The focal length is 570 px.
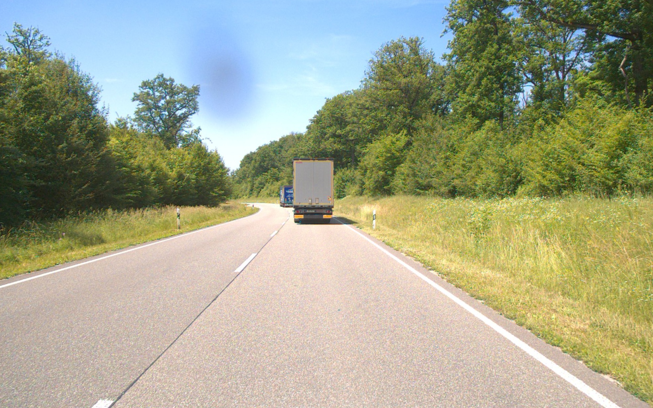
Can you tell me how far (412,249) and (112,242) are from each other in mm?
10674

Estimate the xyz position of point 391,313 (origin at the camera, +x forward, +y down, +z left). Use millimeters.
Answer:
(7812, 1421, -885)

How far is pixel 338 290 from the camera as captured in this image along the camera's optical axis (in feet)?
32.0

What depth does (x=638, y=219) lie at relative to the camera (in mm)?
13424

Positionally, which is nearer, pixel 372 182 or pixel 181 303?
pixel 181 303

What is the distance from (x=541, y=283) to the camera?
11240 millimetres

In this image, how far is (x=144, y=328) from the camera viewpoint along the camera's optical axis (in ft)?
22.5

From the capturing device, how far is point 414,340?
6416 millimetres

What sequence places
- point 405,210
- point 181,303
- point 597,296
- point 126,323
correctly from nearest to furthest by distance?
point 126,323
point 181,303
point 597,296
point 405,210

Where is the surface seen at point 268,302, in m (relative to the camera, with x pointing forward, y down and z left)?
(8.48, 1.39, 0.85)

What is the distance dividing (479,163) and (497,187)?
5.31 meters

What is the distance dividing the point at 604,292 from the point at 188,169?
5431cm

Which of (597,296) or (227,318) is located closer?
(227,318)

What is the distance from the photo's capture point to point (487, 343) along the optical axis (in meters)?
6.06

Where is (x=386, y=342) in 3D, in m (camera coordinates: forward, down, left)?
(6.20, 1.43, -0.65)

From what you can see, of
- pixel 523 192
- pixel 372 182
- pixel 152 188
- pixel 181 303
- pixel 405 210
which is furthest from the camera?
pixel 372 182

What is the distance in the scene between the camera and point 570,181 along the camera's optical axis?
2150 cm

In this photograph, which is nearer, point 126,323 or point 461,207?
point 126,323

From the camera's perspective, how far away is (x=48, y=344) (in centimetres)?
603

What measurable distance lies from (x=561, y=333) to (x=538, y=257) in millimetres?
7748

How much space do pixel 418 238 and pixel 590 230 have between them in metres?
10.3

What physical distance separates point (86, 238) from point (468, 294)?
1551cm

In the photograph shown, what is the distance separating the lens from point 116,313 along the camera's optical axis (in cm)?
777
